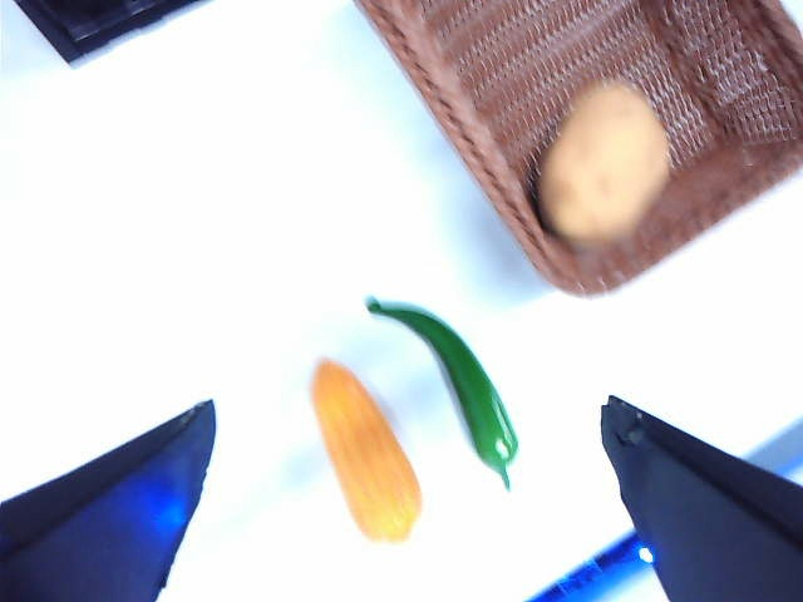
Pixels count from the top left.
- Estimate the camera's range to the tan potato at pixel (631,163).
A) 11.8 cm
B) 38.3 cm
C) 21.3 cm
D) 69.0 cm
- B
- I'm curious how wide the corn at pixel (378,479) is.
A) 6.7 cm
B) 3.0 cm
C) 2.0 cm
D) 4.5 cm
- D
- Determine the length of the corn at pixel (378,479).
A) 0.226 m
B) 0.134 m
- B
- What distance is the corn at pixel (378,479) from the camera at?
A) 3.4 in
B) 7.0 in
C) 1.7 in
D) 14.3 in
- D
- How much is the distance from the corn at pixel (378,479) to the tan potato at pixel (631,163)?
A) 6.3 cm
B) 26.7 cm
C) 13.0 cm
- B
